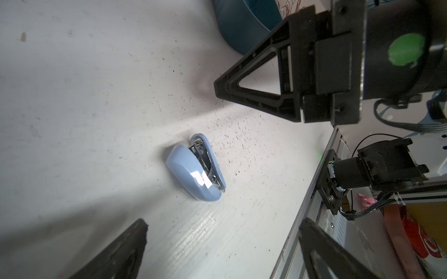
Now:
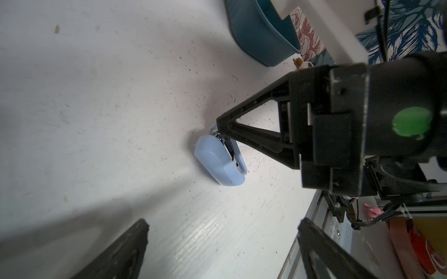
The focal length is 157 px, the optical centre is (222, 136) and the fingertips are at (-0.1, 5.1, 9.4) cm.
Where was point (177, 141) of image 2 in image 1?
[161, 147]
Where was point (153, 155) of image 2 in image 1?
[135, 164]
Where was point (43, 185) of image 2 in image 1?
[14, 204]
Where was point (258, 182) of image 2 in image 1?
[249, 181]
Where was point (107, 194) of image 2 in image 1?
[87, 209]
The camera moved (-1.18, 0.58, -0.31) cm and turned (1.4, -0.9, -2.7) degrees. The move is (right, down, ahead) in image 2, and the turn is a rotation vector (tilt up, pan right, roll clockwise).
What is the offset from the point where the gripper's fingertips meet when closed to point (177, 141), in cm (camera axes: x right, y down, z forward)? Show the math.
In image 1: (161, 147)
Lens distortion: small
With the camera's turn undone = (161, 147) rotated by (-1.4, 0.9, 2.7) degrees = (163, 148)
Shift in x = 163 - 177 = -14 px
Pixels from centre = 163 - 222 = -59 px
Depth = (focal length · move right - pixels from centre · move ahead) / shift = (157 · (-1.18) - (-59) · (-0.31)) / (-14) = (-185.26 - 18.29) / (-14) = -203.55 / (-14) = 14.5 cm
Right of the camera = (x - centre x) · depth / focal length = (177 - 222) · 14.5 / 157 = -4.2 cm
Down from the camera = (y - centre y) · depth / focal length = (141 - 136) · 14.5 / 157 = 0.5 cm
From the fingertips = (right, down, depth) - fingertips = (-4.2, 0.5, 14.5) - (-0.1, 5.1, 9.4) = (-4.1, -4.6, 5.1) cm
Between the fingers? no
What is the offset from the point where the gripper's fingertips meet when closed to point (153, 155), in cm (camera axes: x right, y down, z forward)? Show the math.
In image 1: (135, 164)
Lens distortion: small
With the camera's turn undone = (135, 164) rotated by (-1.4, 0.9, 2.7) degrees = (137, 164)
Shift in x = 137 - 153 = -16 px
Pixels from centre = 137 - 222 = -85 px
Depth = (focal length · move right - pixels from centre · move ahead) / shift = (157 · (-1.18) - (-85) · (-0.31)) / (-16) = (-185.26 - 26.35) / (-16) = -211.61 / (-16) = 13.2 cm
Right of the camera = (x - centre x) · depth / focal length = (153 - 222) · 13.2 / 157 = -5.8 cm
Down from the camera = (y - centre y) · depth / focal length = (155 - 136) · 13.2 / 157 = 1.6 cm
From the fingertips = (right, down, depth) - fingertips = (-5.8, 1.6, 13.2) - (-0.1, 5.1, 9.4) = (-5.7, -3.5, 3.8) cm
Between the fingers? no
